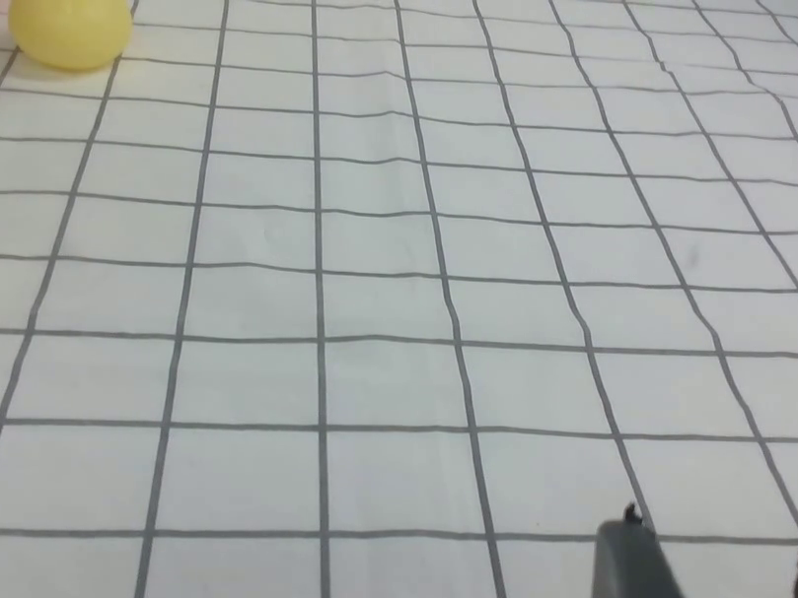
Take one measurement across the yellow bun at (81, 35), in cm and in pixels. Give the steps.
Physical size ≈ 5.4 cm
Edge pixels: (13, 35), (129, 35)
Apparent size = 129 − 13 = 116 px
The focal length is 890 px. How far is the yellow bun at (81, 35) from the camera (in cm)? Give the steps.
Distance = focal length × physical size / apparent size = 890 × 5.4 / 116 = 41.4 cm
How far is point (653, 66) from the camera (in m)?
0.510
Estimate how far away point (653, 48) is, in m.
0.526
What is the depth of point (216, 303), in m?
0.332
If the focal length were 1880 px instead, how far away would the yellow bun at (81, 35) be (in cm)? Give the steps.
Distance = focal length × physical size / apparent size = 1880 × 5.4 / 116 = 87.5 cm
